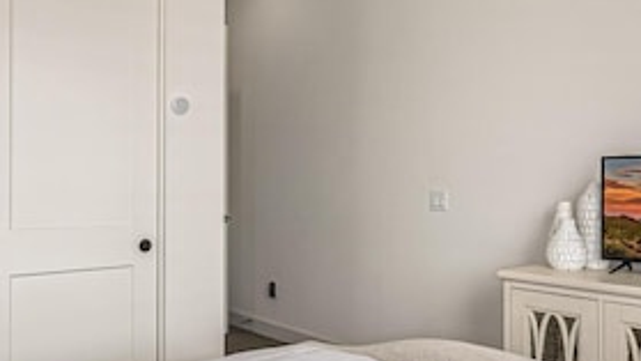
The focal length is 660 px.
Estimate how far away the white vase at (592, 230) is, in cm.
271.1
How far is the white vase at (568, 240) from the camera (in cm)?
268.9
